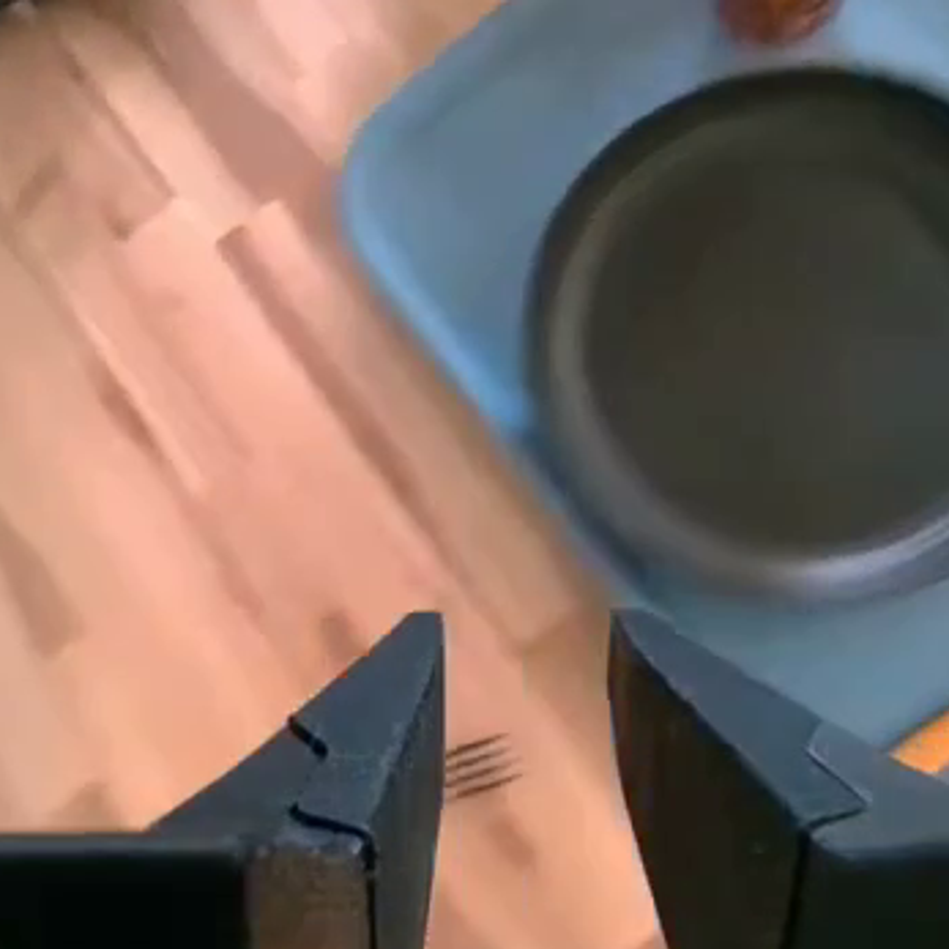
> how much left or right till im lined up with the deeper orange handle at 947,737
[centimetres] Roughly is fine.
21 cm right
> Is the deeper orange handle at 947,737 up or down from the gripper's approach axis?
Down
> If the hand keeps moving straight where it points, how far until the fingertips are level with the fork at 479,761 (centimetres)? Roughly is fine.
Roughly 27 cm
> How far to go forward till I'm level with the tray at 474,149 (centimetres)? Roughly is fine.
Roughly 41 cm
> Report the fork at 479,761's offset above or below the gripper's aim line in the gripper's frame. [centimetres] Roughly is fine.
22 cm down
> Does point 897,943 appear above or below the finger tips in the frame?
Below
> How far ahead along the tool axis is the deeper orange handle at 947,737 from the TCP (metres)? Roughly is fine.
Roughly 0.23 m
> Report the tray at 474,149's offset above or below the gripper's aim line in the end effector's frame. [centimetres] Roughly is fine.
6 cm up
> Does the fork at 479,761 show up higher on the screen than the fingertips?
No
